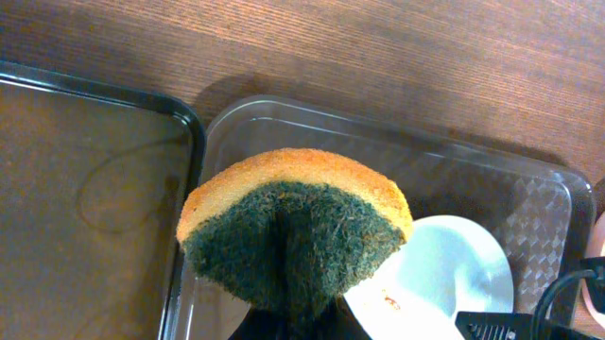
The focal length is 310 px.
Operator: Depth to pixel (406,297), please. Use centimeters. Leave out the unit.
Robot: 28.1
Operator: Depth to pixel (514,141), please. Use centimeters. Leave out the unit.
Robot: 31.3
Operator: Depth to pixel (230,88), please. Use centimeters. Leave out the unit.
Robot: 22.5
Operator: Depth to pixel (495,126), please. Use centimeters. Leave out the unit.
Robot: 30.4
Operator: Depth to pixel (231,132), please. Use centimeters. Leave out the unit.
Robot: 22.3
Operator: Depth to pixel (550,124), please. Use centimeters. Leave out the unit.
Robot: 32.7
